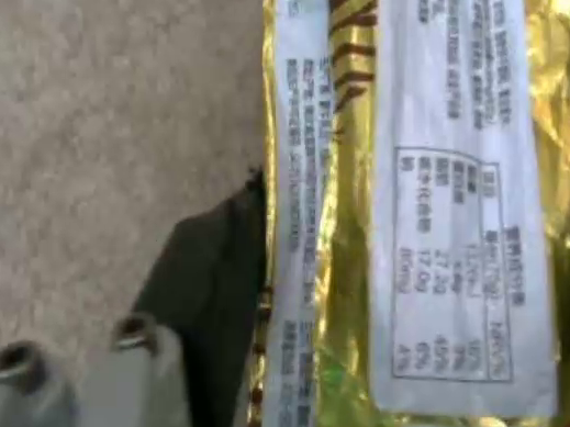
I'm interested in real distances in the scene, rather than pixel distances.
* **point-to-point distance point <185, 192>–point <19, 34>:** 4.6 centimeters
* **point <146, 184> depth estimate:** 12.2 centimeters
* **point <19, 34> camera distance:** 13.0 centimeters
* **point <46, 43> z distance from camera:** 12.8 centimeters
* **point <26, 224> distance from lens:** 12.4 centimeters
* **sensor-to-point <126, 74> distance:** 12.3 centimeters
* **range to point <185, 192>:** 12.1 centimeters
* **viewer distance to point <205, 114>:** 12.0 centimeters
